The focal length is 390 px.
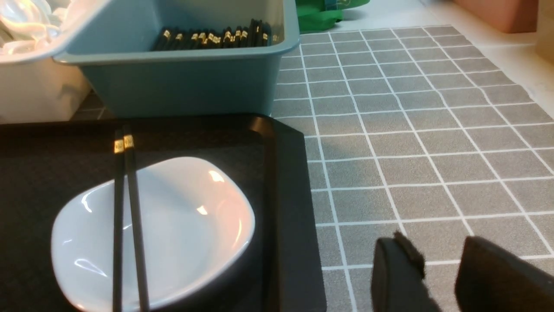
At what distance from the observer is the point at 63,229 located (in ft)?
0.885

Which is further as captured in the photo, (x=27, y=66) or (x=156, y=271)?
(x=27, y=66)

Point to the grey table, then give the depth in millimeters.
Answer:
(410, 129), 399 millimeters

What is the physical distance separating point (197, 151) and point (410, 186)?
0.201 m

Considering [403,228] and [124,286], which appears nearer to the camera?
[124,286]

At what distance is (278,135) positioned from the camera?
35.6cm

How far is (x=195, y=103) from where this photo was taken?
0.400 meters

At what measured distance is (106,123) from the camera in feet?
1.345

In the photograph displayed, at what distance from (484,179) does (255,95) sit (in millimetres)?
223

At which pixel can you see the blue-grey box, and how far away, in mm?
(181, 82), 374 mm

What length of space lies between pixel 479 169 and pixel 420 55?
0.780ft

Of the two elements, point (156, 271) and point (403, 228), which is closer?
point (156, 271)

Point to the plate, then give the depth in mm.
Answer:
(186, 216), 301 mm

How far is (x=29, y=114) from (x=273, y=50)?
266 mm

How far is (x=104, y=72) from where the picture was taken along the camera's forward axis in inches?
14.17

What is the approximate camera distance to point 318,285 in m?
0.237

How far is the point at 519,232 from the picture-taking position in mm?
292

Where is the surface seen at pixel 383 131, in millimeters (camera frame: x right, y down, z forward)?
(100, -32, 399)

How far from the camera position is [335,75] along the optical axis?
500mm

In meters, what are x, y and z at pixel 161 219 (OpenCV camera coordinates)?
(-0.094, 0.043, 0.300)
